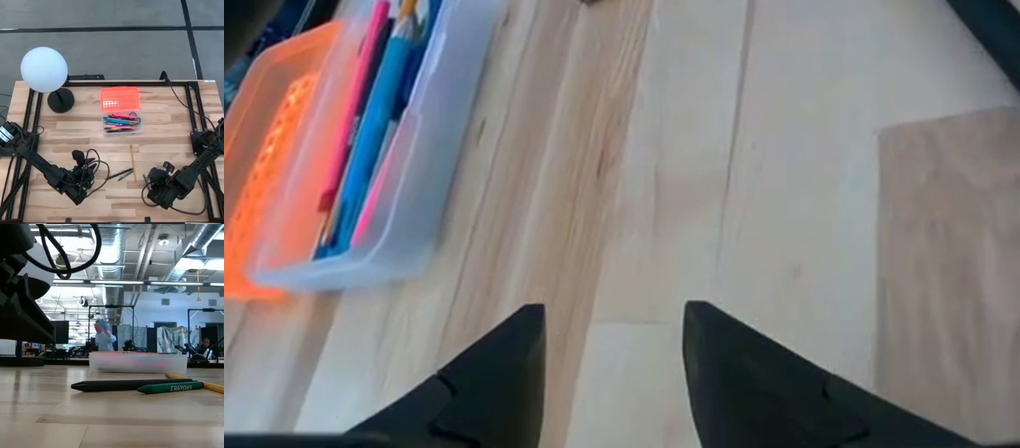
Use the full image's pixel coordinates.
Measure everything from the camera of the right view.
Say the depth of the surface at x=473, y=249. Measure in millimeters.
248 mm
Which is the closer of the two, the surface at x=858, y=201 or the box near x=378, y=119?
the surface at x=858, y=201
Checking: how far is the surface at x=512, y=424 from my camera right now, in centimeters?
7.1 cm
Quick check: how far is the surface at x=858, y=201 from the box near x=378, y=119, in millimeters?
250 mm
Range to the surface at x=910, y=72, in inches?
6.6 in
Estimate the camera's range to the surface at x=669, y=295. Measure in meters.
0.182 m
